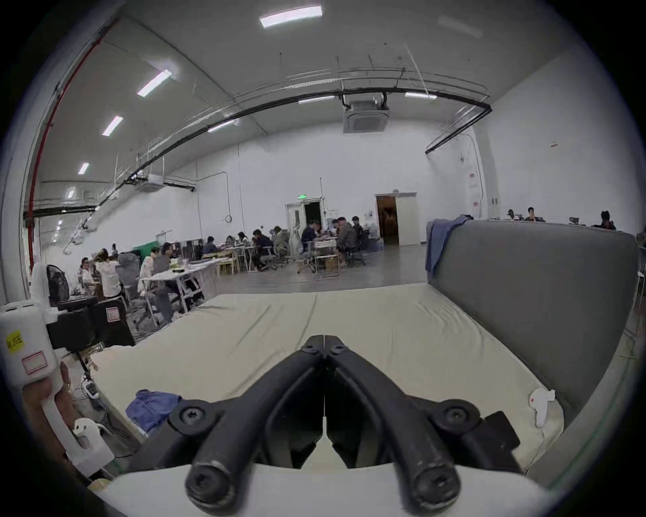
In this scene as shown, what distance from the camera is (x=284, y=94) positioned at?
4196mm

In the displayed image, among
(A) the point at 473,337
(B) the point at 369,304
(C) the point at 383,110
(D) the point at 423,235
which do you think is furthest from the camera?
(D) the point at 423,235

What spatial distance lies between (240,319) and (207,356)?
428 mm

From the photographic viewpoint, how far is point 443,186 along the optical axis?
21.418 ft

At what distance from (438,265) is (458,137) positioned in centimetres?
880.8

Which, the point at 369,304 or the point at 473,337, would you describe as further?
the point at 369,304

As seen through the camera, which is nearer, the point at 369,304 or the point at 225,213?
the point at 369,304

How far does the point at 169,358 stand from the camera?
693 mm

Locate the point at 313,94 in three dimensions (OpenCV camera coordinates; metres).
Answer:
(-0.191, -3.230, 2.868)

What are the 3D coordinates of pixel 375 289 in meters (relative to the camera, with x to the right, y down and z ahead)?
(0.430, 0.250, 1.498)

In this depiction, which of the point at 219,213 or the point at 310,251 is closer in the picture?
the point at 310,251

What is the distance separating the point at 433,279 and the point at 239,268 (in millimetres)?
5447

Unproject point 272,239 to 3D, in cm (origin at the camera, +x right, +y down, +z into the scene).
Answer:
(-146.3, -55.7, 541.5)

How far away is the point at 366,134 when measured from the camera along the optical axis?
21.724 ft

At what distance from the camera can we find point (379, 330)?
2.931 feet

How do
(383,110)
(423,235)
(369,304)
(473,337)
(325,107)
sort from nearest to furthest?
(473,337), (369,304), (383,110), (325,107), (423,235)

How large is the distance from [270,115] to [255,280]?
5.87 meters

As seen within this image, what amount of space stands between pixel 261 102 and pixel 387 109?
3915 mm

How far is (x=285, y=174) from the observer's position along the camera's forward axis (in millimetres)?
7259

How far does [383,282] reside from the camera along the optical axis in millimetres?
3263

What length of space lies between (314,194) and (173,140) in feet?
19.89

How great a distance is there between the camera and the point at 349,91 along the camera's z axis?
277.5 cm

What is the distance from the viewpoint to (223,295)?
170.2cm
